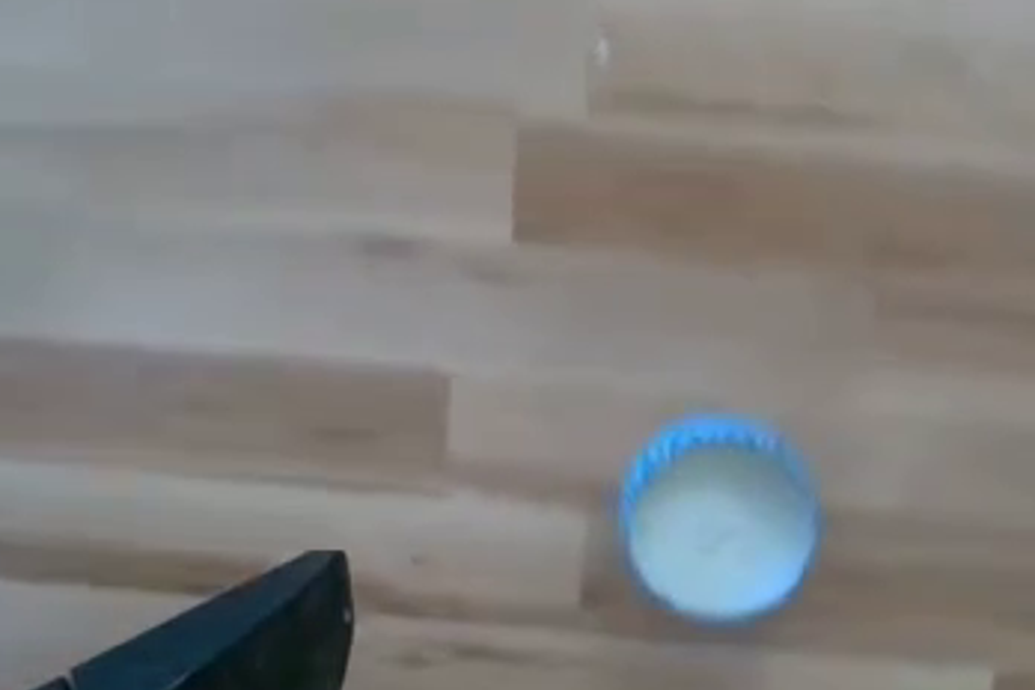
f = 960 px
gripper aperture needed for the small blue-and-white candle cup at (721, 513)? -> 6.1 cm
